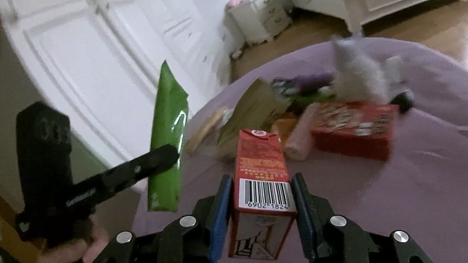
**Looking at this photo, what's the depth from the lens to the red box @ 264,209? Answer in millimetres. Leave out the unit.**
95

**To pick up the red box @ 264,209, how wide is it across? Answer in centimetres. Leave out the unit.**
3

